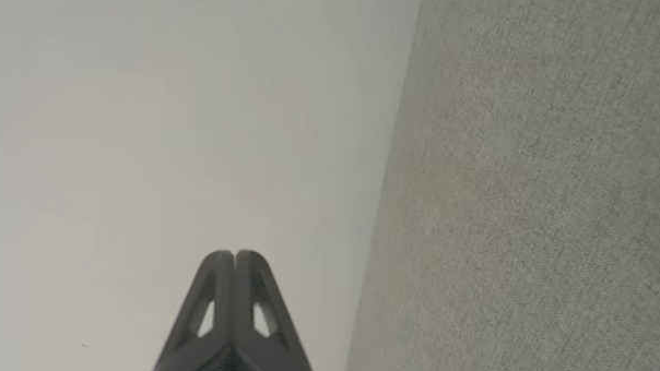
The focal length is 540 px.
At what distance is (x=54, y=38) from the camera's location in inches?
18.24

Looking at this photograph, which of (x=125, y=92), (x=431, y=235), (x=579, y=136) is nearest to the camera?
(x=579, y=136)

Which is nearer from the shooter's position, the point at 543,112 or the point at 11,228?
the point at 543,112

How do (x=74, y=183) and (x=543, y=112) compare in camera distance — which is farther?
(x=74, y=183)

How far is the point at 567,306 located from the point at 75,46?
1.475ft

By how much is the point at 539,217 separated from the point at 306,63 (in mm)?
359

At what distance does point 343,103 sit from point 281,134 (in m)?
0.072

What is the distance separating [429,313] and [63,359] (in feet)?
1.624

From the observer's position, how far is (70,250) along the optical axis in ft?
1.828

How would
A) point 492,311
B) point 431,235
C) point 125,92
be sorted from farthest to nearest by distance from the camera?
point 125,92 > point 431,235 > point 492,311

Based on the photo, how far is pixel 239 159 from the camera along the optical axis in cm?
56.1

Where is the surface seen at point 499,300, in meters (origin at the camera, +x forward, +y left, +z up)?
(0.250, -0.072, -0.050)

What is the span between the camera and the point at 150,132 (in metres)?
0.524

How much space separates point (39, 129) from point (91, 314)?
234 mm

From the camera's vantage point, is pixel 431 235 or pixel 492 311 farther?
pixel 431 235

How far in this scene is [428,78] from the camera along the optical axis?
34.3 centimetres

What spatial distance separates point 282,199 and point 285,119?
0.092 m

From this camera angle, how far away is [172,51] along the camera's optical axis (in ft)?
1.632

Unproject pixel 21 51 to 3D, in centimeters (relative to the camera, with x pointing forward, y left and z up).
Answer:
(46.2, 28.9, 12.6)

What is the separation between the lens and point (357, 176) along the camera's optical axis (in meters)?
0.604

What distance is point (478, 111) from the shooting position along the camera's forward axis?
10.75 inches

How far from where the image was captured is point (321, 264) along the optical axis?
0.640 metres

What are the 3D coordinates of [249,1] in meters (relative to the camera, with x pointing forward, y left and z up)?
(0.502, 0.075, 0.174)
